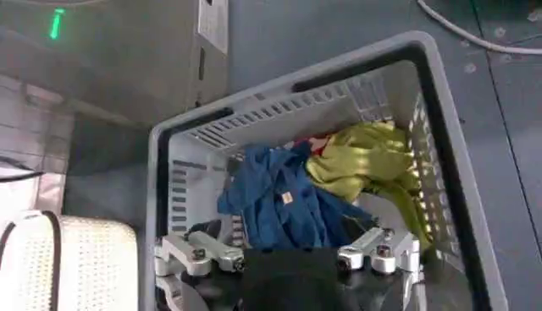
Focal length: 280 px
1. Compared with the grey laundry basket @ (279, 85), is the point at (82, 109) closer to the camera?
Nope.
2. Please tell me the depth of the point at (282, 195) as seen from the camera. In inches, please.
16.7 inches.
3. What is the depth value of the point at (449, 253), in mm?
304 millimetres.
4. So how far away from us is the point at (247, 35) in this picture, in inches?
27.2 inches.
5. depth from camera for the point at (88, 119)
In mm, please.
464 millimetres.
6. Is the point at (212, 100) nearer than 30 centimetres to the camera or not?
Nope.
